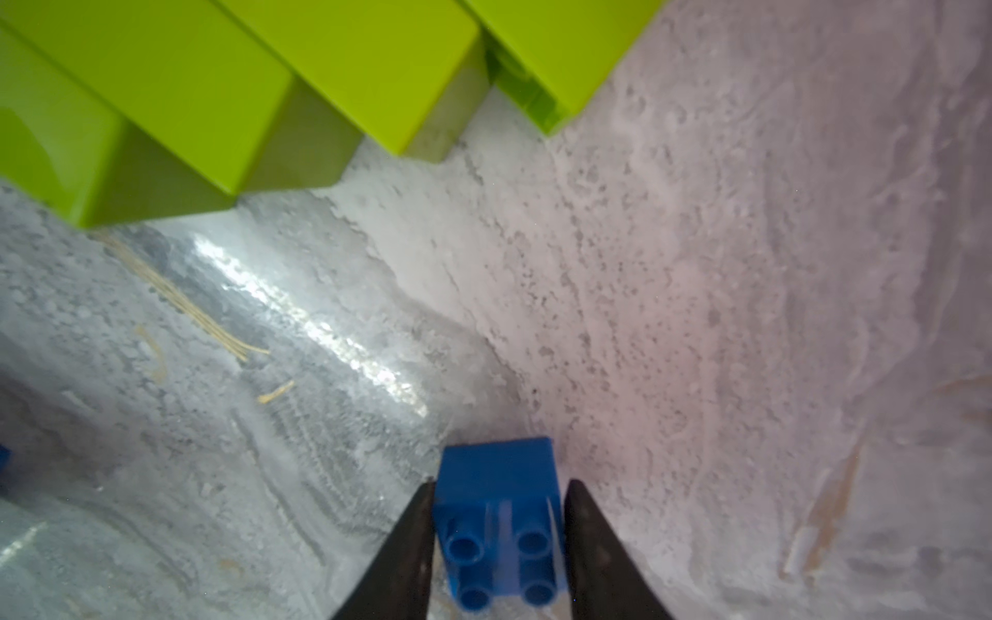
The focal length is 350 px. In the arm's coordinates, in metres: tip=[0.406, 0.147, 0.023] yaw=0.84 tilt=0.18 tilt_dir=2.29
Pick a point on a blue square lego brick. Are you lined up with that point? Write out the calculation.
Blue square lego brick: at (497, 498)
Spot straight below the gripper: (498, 501)
Offset right in the picture ≈ -0.001 m
Offset up in the picture ≈ 0.010 m
Picture right, in the arm's axes = (cos(yaw), sin(yaw)) = (cos(0.84), sin(0.84)) = (0.667, 0.745)
Picture up, in the arm's axes = (-sin(yaw), cos(yaw)) = (-0.745, 0.667)
Move = offset right × picture right + offset up × picture up = -0.001 × (0.667, 0.745) + 0.010 × (-0.745, 0.667) = (-0.008, 0.006) m
Target = tip + move = (0.406, 0.147) + (-0.008, 0.006) = (0.398, 0.153) m
Distance to move = √((-0.008)² + 0.006²) = 0.010 m
Lined up (within 0.02 m)? 0.010 < 0.02, so yes
